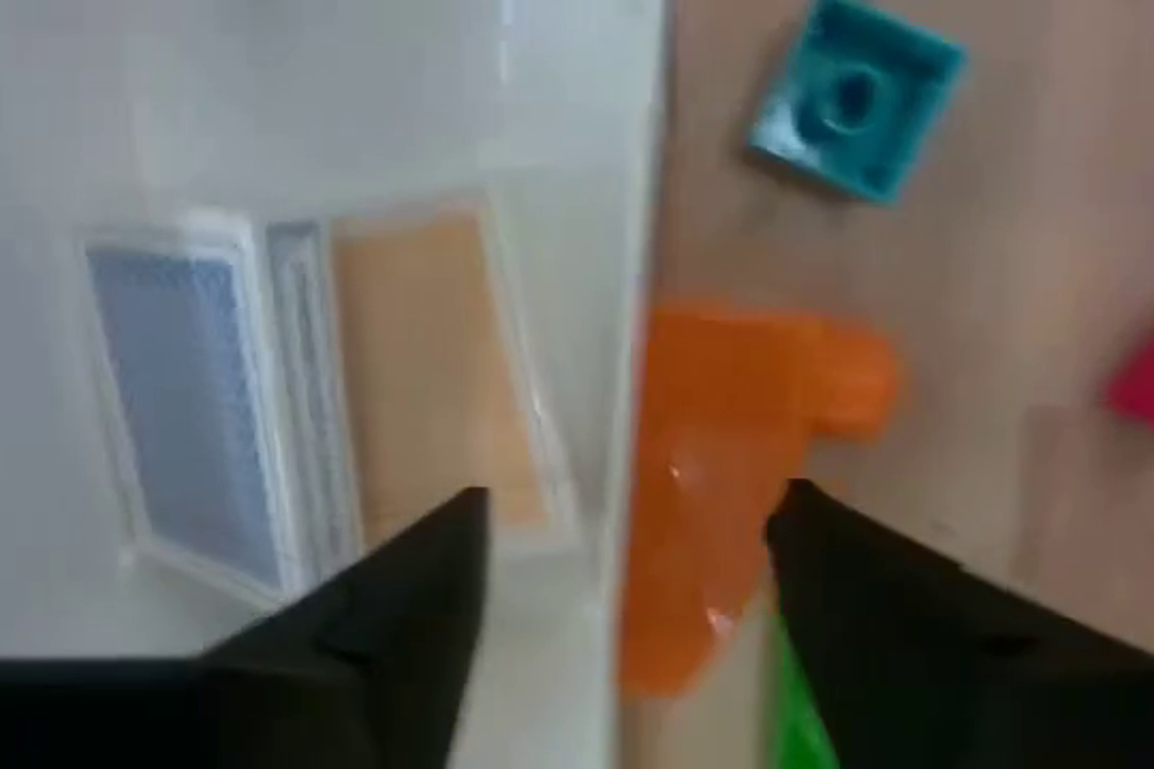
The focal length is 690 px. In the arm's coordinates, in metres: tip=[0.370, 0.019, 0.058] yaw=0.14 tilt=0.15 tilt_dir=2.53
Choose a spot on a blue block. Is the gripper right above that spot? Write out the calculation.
Blue block: at (858, 95)
Going straight down, the gripper lands at: (637, 429)
Error right in the picture: about 0.043 m
Error up in the picture: about 0.070 m
Picture right, in the arm's axes = (cos(yaw), sin(yaw)) = (cos(0.14), sin(0.14)) = (0.990, 0.140)
Picture up, in the arm's axes = (-sin(yaw), cos(yaw)) = (-0.140, 0.990)
Move = error right * picture right + error up * picture up = 0.043 * (0.990, 0.140) + 0.070 * (-0.140, 0.990) = (0.033, 0.075) m
Target = tip + move = (0.370, 0.019) + (0.033, 0.075) = (0.403, 0.094) m
Distance to move = sqrt(0.033^2 + 0.075^2) = 0.082 m
Lined up (within 0.02 m)? 0.082 >= 0.02, so no
